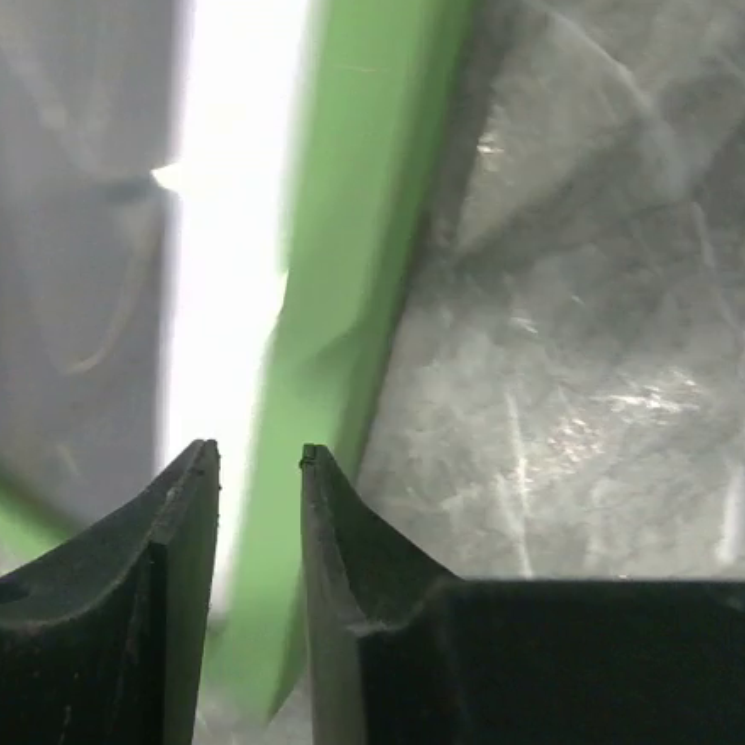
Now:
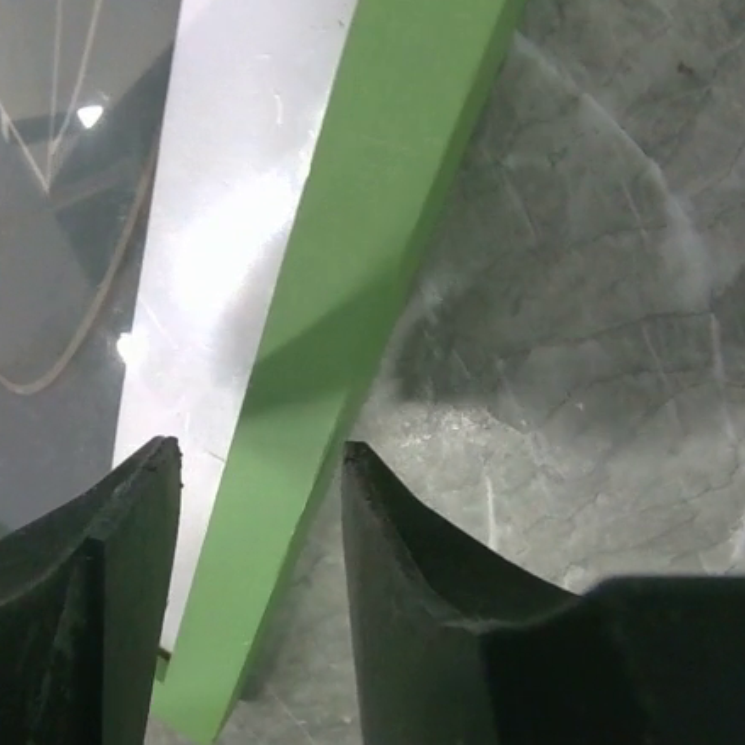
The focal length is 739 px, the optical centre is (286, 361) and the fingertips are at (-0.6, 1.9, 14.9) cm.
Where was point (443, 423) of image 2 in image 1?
[463, 344]
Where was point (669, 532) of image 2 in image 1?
[685, 430]
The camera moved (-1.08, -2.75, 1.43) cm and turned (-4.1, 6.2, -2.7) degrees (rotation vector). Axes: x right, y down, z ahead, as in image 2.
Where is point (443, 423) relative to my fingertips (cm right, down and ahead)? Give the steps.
In image 1: (463, 344)
Lens distortion: small
Without the rotation = (463, 344) rotated by (4.1, -6.2, 2.7) degrees = (383, 298)
Parallax in y = 298 - 423 = -125 px
Pixels from centre = 298 - 361 = -63 px
Depth = (focal length * move down - pixels from centre * move ahead) / parallax = (739 * (-2.75) - (-63) * 1.43) / (-125) = (-2032.25 - (-90.09)) / (-125) = -1942.16 / (-125) = 15.5 cm
Right of the camera = (x - centre x) * depth / focal length = (443 - 286) * 15.5 / 739 = 3.3 cm
Down from the camera = (y - centre y) * depth / focal length = (423 - 361) * 15.5 / 739 = 1.3 cm
Offset = (right, down, depth) - fingertips = (3.3, 1.3, 15.5) - (-0.6, 1.9, 14.9) = (3.9, -0.6, 0.6) cm
Between the fingers? maybe
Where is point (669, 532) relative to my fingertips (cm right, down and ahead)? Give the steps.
In image 1: (685, 430)
Lens distortion: small
Without the rotation = (685, 430) rotated by (4.1, -6.2, 2.7) degrees = (583, 391)
Parallax in y = 391 - 532 = -141 px
Pixels from centre = 391 - 361 = 30 px
Depth = (focal length * move down - pixels from centre * move ahead) / parallax = (739 * (-2.75) - 30 * 1.43) / (-141) = (-2032.25 - 42.9) / (-141) = -2075.15 / (-141) = 14.7 cm
Right of the camera = (x - centre x) * depth / focal length = (669 - 286) * 14.7 / 739 = 7.6 cm
Down from the camera = (y - centre y) * depth / focal length = (532 - 361) * 14.7 / 739 = 3.4 cm
Offset = (right, down, depth) - fingertips = (7.6, 3.4, 14.7) - (-0.6, 1.9, 14.9) = (8.2, 1.5, -0.2) cm
Between the fingers? no
